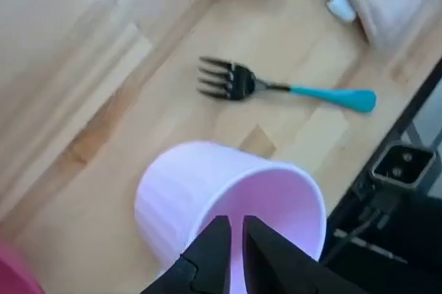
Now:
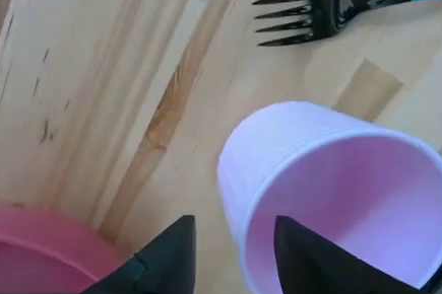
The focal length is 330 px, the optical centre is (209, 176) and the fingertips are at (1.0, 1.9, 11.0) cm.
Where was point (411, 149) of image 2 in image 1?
[303, 182]
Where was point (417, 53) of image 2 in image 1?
[287, 129]
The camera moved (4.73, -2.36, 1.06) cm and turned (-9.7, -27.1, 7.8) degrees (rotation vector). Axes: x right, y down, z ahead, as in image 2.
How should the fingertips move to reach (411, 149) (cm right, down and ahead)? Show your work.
Same point in image 1: (303, 182)
Lens distortion: small
With the camera's turn undone = (303, 182) rotated by (9.7, 27.1, -7.8) degrees = (516, 87)
Parallax in x = 516 - 411 = 105 px
Pixels from centre = 516 - 209 = 307 px
Depth = (focal length × move right - pixels from centre × move ahead) / parallax = (330 × 4.73 - 307 × 1.06) / 105 = (1560.9 - 325.42) / 105 = 1235.48 / 105 = 11.8 cm
Right of the camera = (x - centre x) × depth / focal length = (411 - 209) × 11.8 / 330 = 7.2 cm
Down from the camera = (y - centre y) × depth / focal length = (149 - 176) × 11.8 / 330 = -1.0 cm
Offset = (right, down, depth) - fingertips = (7.2, -1.0, 11.8) - (1.0, 1.9, 11.0) = (6.2, -2.9, 0.8) cm
Would the fingertips close on that exact spot? no
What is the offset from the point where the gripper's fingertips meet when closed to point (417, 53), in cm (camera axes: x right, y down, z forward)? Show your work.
Same point in image 1: (287, 129)
Lens distortion: small
With the camera's turn undone = (287, 129) rotated by (9.7, 27.1, -7.8) degrees = (484, 20)
Parallax in x = 484 - 417 = 67 px
Pixels from centre = 484 - 209 = 275 px
Depth = (focal length × move right - pixels from centre × move ahead) / parallax = (330 × 4.73 - 275 × 1.06) / 67 = (1560.9 - 291.5) / 67 = 1269.4 / 67 = 18.9 cm
Right of the camera ≈ 12.0 cm
Down from the camera ≈ -7.2 cm
Offset = (right, down, depth) - fingertips = (12.0, -7.2, 18.9) - (1.0, 1.9, 11.0) = (11.0, -9.1, 7.9) cm
Would the fingertips close on that exact spot? no
